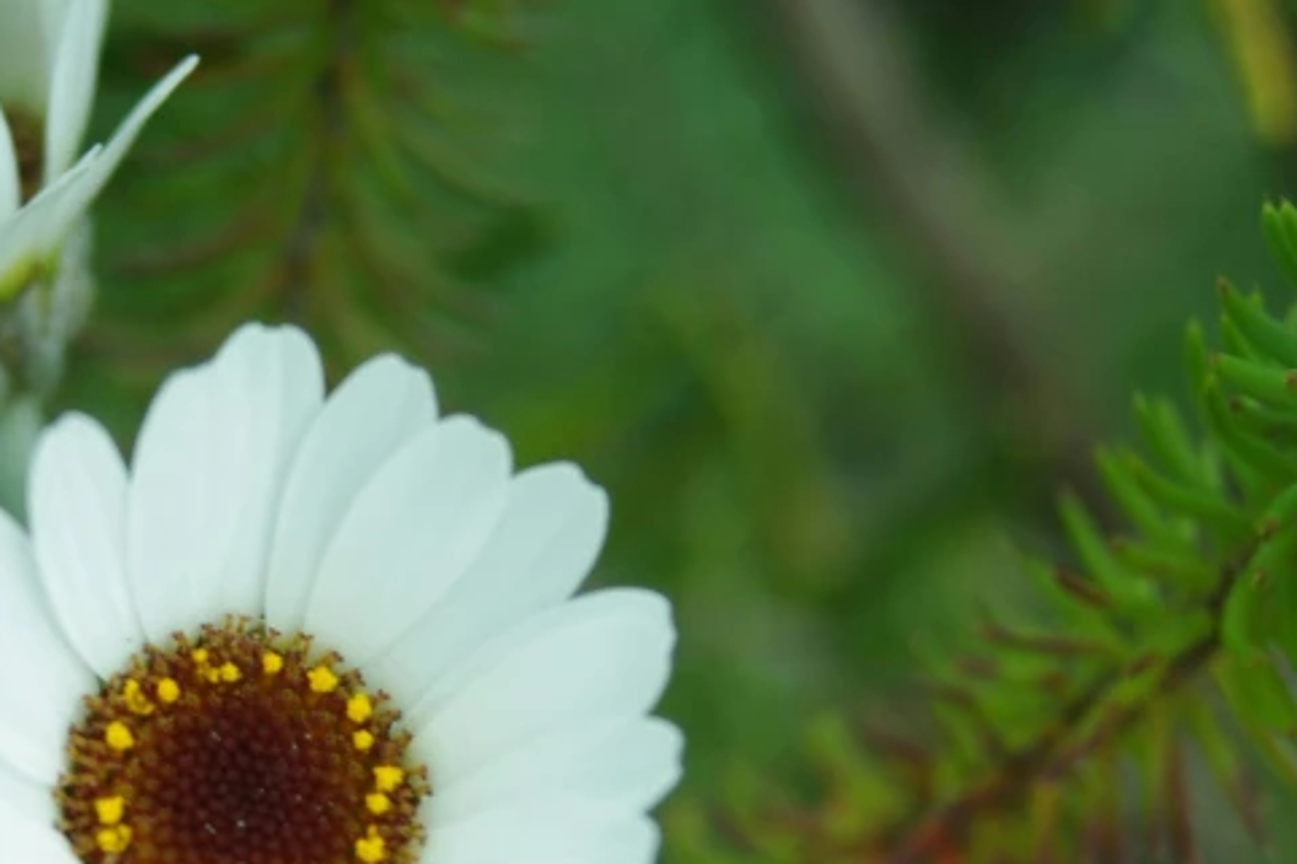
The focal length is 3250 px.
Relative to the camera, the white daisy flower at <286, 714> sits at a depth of 5.7 inches.
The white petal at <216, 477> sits 5.5 inches from the camera.
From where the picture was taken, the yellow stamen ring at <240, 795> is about 5.8 inches away.
